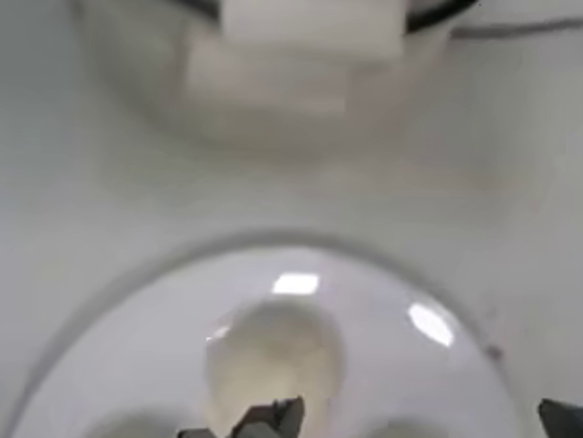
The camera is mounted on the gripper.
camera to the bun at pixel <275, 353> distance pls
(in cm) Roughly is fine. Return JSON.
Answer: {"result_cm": 39}
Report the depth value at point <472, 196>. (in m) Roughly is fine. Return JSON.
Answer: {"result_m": 0.44}
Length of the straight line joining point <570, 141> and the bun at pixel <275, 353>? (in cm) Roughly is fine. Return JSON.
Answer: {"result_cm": 28}
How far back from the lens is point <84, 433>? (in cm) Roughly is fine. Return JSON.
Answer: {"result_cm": 35}
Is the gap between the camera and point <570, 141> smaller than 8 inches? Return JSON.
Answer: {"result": false}
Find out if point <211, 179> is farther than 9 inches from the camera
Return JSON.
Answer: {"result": true}
